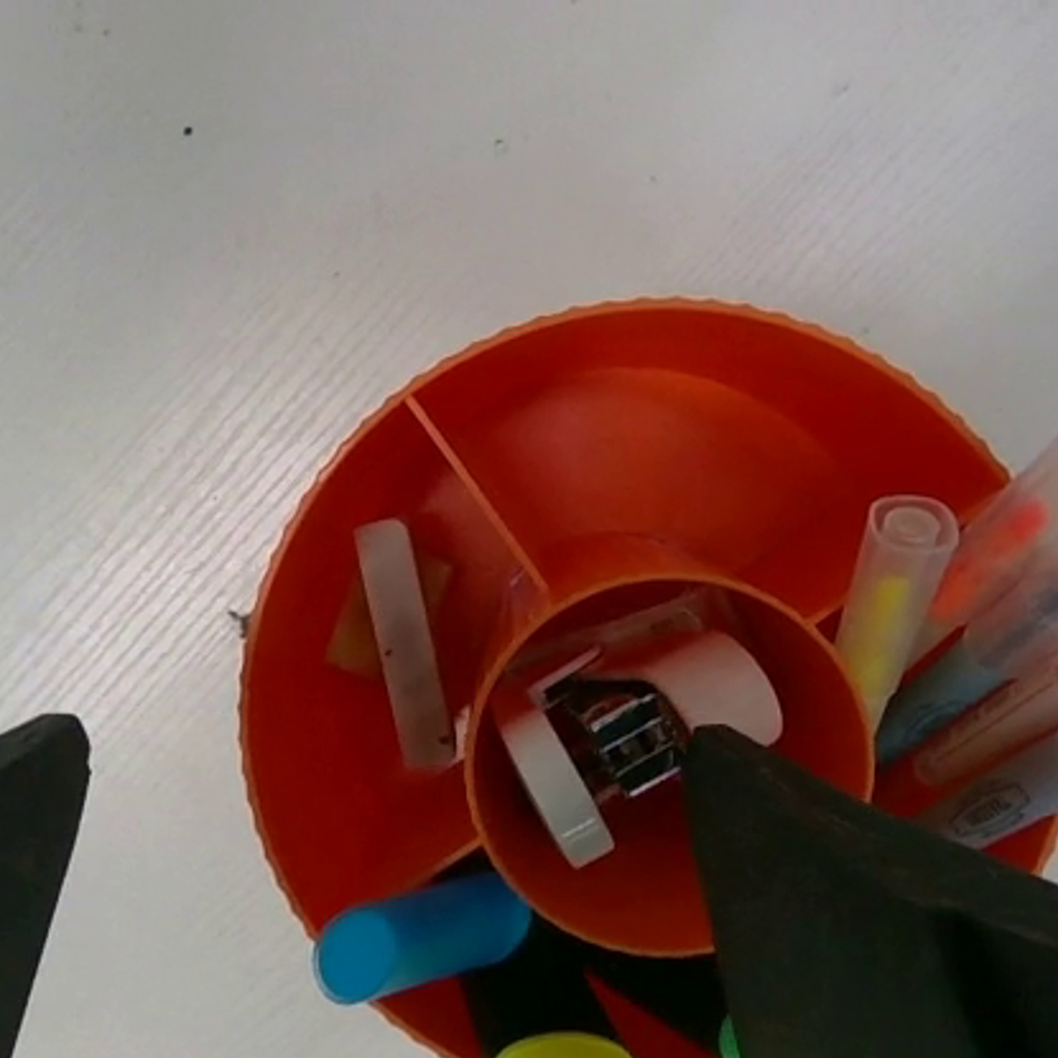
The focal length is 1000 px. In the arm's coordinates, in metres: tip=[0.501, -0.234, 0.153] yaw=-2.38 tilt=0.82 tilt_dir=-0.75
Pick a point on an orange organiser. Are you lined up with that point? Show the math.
Orange organiser: at (630, 419)
Spot straight below the gripper: (406, 692)
Error right in the image ≈ 0.051 m
Error up in the image ≈ 0.061 m
Image right, in the arm's axes = (cos(yaw), sin(yaw)) = (cos(-2.38), sin(-2.38)) = (-0.724, -0.690)
Image up, in the arm's axes = (-sin(yaw), cos(yaw)) = (0.690, -0.724)
Move = error right × image right + error up × image up = 0.051 × (-0.724, -0.690) + 0.061 × (0.690, -0.724) = (0.005, -0.079) m
Goal = tip + move = (0.501, -0.234) + (0.005, -0.079) = (0.506, -0.313) m
Distance to move = √(0.005² + (-0.079)²) = 0.079 m
Lined up (within 0.02 m)? 0.079 ≥ 0.02, so no
